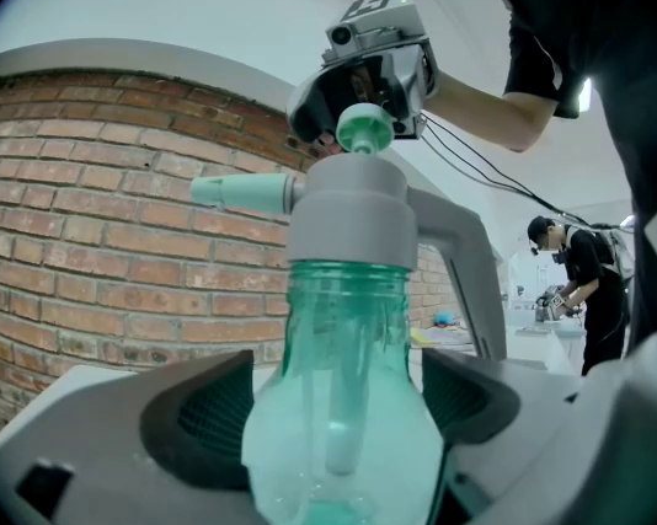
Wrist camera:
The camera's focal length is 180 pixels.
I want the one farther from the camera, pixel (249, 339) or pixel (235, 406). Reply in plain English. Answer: From the camera's viewpoint, the farther of pixel (249, 339) and pixel (235, 406) is pixel (249, 339).
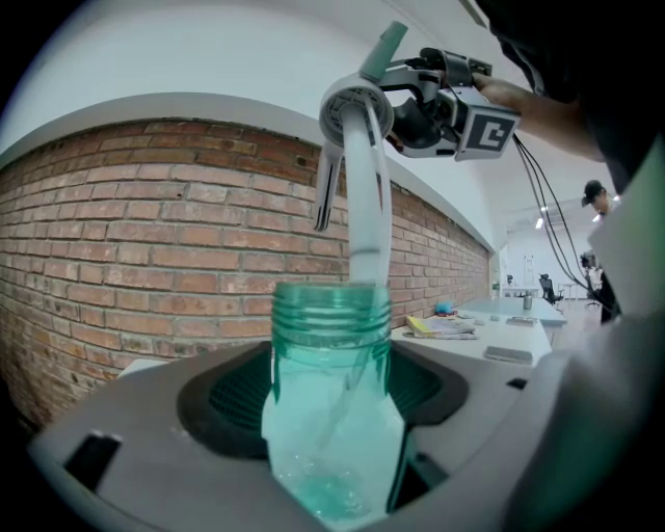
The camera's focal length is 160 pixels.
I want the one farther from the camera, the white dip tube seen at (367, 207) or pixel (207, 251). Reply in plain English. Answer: From the camera's viewpoint, the farther of the white dip tube seen at (367, 207) and pixel (207, 251) is pixel (207, 251).
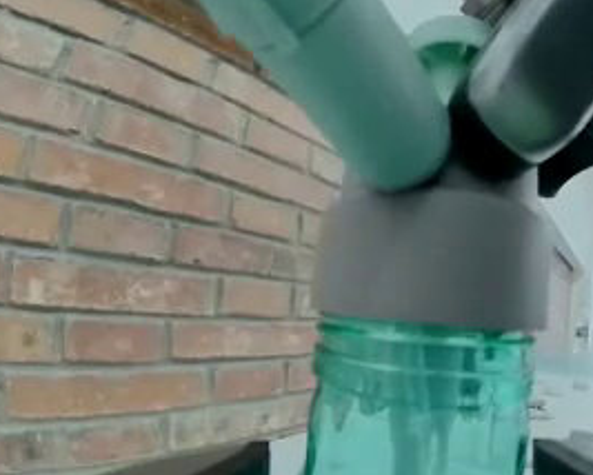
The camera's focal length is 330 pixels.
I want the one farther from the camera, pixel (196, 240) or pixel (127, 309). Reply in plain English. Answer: From the camera's viewpoint, the farther of pixel (196, 240) and pixel (127, 309) is pixel (196, 240).
